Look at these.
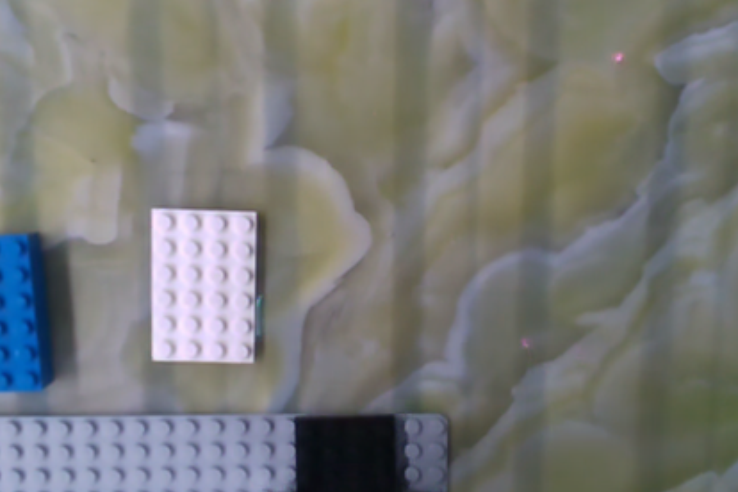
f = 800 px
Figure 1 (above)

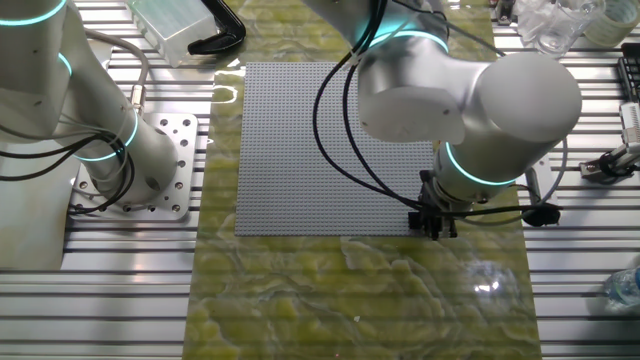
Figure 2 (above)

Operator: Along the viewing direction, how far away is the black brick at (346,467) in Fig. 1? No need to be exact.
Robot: ~242 millimetres.
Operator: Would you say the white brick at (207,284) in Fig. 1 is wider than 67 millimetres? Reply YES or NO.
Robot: NO.
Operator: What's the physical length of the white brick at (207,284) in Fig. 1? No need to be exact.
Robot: ~47 millimetres.
